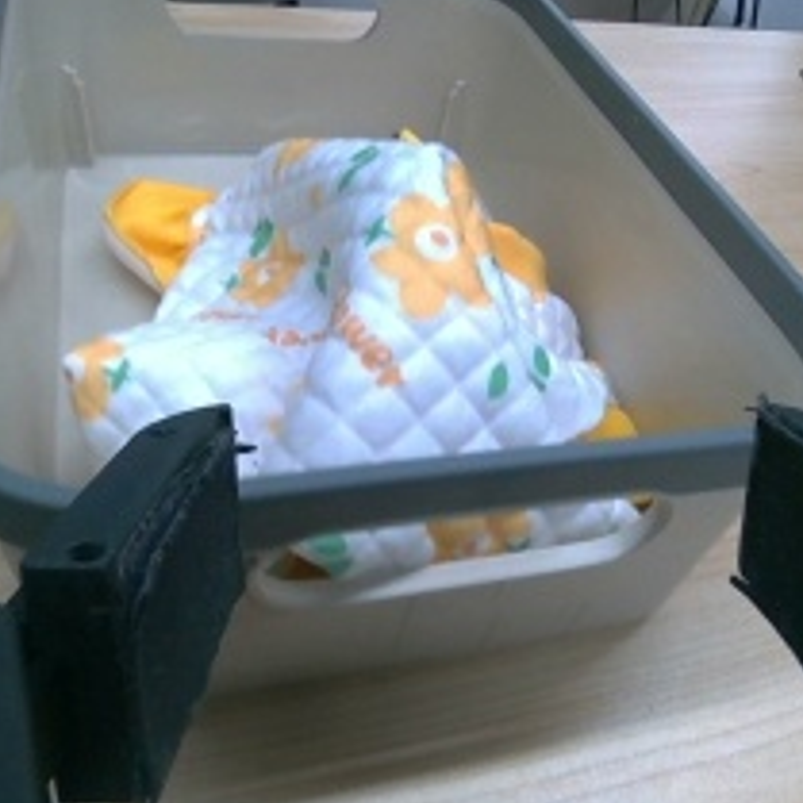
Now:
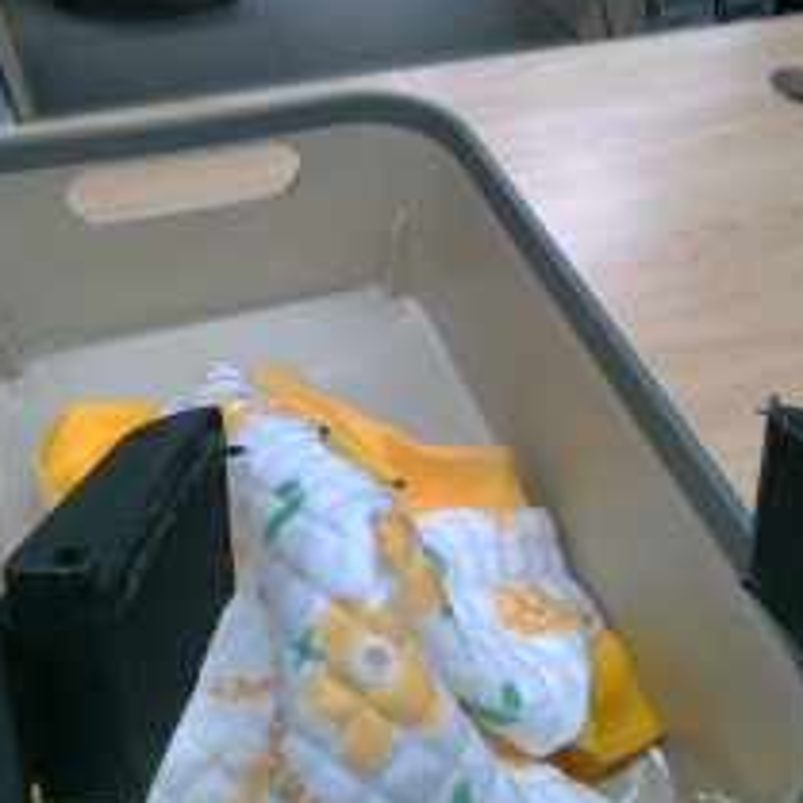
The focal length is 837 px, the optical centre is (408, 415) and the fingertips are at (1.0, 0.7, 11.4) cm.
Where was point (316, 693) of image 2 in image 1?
[383, 261]
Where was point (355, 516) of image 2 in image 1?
[429, 151]
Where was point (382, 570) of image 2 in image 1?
[449, 189]
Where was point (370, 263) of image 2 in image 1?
[426, 122]
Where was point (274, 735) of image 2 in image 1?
[338, 303]
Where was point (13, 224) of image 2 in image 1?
[115, 9]
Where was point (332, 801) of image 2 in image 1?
[388, 339]
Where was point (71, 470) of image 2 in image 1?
[137, 226]
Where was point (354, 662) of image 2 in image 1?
[419, 240]
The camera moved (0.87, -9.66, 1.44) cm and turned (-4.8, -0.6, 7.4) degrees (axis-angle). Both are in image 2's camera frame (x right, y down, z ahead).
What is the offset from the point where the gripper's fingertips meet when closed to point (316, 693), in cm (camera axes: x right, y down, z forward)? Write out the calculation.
In image 1: (383, 261)
Lens distortion: small
With the camera's turn undone = (383, 261) rotated by (4.8, 0.6, -7.4) degrees = (367, 192)
Shift in y = 192 - 693 = -501 px
Pixels from centre = 192 - 415 = -223 px
Depth = (focal length · move down - pixels from centre · move ahead) / shift = (837 · (-9.66) - (-223) · 1.44) / (-501) = (-8085.42 - (-321.12)) / (-501) = -7764.3 / (-501) = 15.5 cm
Right of the camera = (x - centre x) · depth / focal length = (316 - 408) · 15.5 / 837 = -1.7 cm
Down from the camera = (y - centre y) · depth / focal length = (693 - 415) · 15.5 / 837 = 5.1 cm
Offset = (right, down, depth) - fingertips = (-1.7, 5.1, 15.5) - (1.0, 0.7, 11.4) = (-2.7, 4.4, 4.1) cm
Would closing now pinch that exact spot? no
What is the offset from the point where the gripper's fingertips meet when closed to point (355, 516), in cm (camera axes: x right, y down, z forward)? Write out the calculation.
In image 1: (429, 151)
Lens distortion: small
With the camera's turn undone = (429, 151) rotated by (4.8, 0.6, -7.4) degrees = (399, 71)
Shift in y = 71 - 516 = -445 px
Pixels from centre = 71 - 415 = -344 px
Depth = (focal length · move down - pixels from centre · move ahead) / shift = (837 · (-9.66) - (-344) · 1.44) / (-445) = (-8085.42 - (-495.36)) / (-445) = -7590.06 / (-445) = 17.1 cm
Right of the camera = (x - centre x) · depth / focal length = (355 - 408) · 17.1 / 837 = -1.1 cm
Down from the camera = (y - centre y) · depth / focal length = (516 - 415) · 17.1 / 837 = 2.1 cm
Offset = (right, down, depth) - fingertips = (-1.1, 2.1, 17.1) - (1.0, 0.7, 11.4) = (-2.1, 1.4, 5.7) cm
Would closing now pinch that exact spot? no
